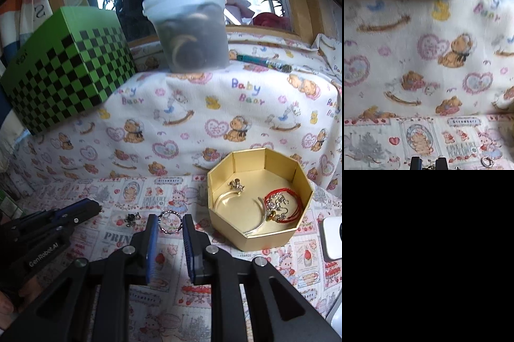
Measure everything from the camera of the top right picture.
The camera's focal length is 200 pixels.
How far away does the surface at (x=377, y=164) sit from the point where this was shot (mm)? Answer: 163 millimeters.
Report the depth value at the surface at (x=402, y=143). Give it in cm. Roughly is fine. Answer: 19 centimeters.
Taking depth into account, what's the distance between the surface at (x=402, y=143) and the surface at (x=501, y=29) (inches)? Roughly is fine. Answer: 6 inches.
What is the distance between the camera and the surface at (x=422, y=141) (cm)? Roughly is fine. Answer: 19 centimeters.
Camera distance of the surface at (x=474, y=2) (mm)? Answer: 150 millimeters.
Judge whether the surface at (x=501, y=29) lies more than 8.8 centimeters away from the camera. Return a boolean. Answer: True
